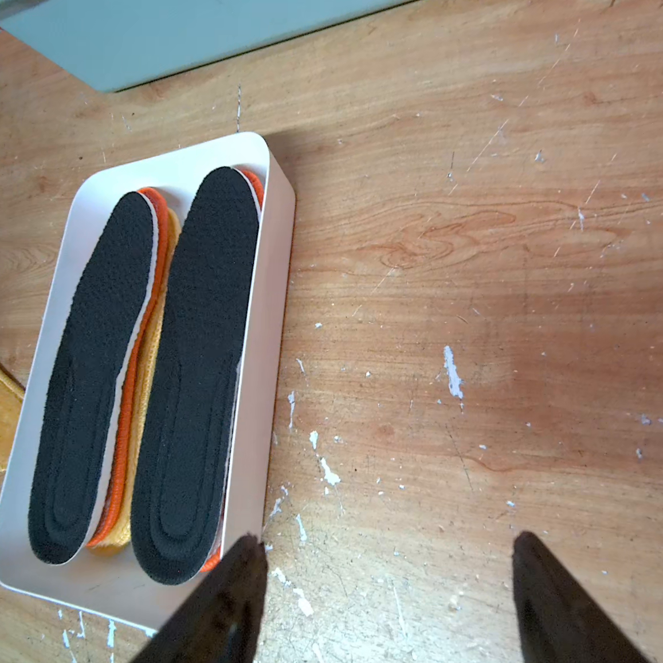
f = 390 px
As viewed by the camera, the black insole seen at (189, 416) sits, relative to the gripper fingers, on the left.
To line up with the storage box seen at (105, 585), the gripper should sidestep left.
Looking at the image, the black insole is positioned relative to the storage box seen at (105, 585) in this vertical direction: up.
